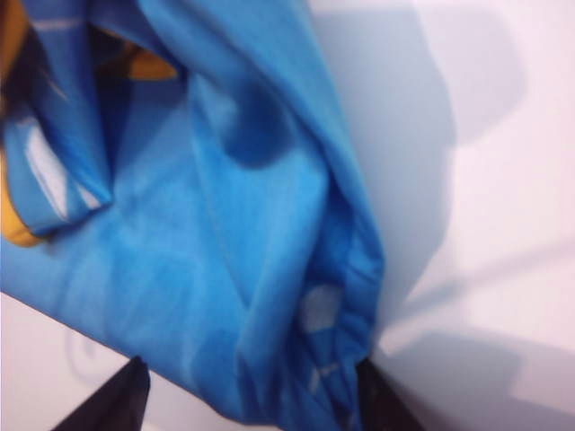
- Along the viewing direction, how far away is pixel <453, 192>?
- I'd estimate 9.0 cm.
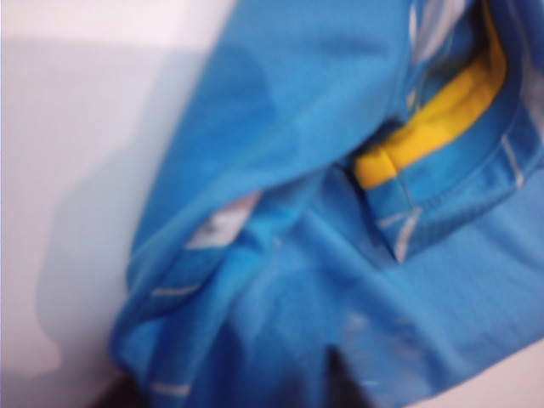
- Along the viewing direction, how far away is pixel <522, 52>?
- I'd estimate 12.0 cm.
